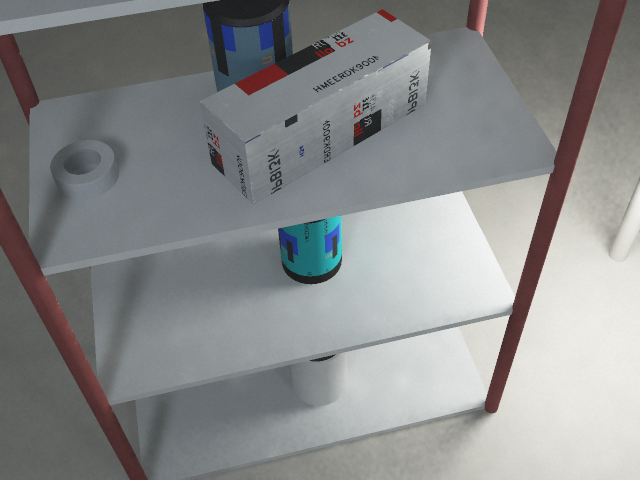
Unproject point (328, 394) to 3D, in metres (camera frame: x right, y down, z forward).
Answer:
(0.011, 0.200, 0.986)

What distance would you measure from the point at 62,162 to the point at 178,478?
1.539ft

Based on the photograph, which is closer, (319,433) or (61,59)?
(319,433)

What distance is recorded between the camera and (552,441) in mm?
974

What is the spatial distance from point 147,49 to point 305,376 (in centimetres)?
87.0

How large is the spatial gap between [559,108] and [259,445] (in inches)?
32.58

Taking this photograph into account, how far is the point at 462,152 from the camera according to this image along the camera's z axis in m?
0.676

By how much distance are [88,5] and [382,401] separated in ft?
2.281

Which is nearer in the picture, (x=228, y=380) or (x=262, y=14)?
(x=262, y=14)

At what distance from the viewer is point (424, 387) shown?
1019 millimetres

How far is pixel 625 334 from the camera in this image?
107.3cm

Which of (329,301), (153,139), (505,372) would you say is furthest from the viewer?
(505,372)

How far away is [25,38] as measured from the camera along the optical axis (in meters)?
1.572

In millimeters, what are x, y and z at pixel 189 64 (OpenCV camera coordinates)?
(-257, -346, 1500)

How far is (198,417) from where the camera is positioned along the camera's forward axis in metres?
1.000

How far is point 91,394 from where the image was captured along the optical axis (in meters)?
0.740

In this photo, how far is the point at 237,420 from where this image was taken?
99.6 centimetres
